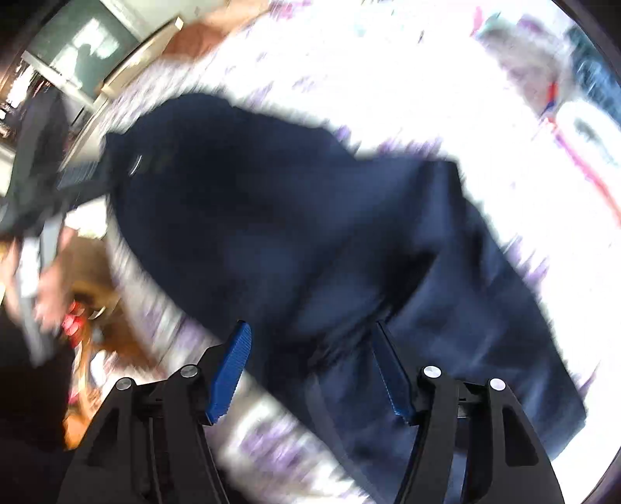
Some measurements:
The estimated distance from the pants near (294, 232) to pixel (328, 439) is twenty centimetres.
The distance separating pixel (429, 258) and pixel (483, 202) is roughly nine centimetres.
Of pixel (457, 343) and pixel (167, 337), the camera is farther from pixel (167, 337).
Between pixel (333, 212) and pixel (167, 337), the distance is twenty-three centimetres.
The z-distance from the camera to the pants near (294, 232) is twenty-two centimetres.
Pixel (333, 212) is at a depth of twenty-one centimetres.
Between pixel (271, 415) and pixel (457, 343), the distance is eighteen centimetres.
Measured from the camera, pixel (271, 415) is twenty centimetres away.
